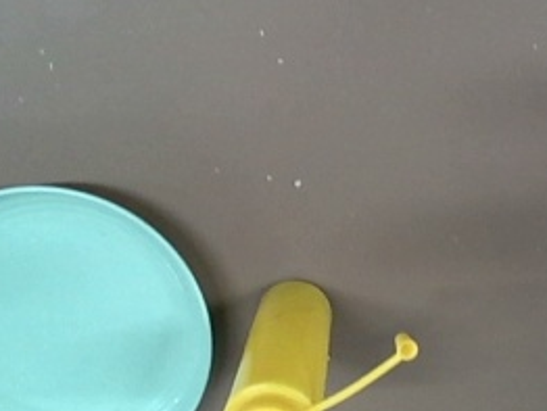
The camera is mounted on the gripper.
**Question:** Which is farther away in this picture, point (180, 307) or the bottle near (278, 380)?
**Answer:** Point (180, 307)

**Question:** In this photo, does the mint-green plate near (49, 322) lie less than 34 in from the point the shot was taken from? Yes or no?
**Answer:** Yes

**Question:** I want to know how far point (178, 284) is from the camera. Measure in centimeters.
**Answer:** Around 52.7 cm

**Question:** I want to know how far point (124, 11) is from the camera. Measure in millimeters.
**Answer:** Around 493 mm

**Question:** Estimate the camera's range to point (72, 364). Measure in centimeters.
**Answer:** Around 55.6 cm

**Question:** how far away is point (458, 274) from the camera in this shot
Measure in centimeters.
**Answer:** Around 51.7 cm

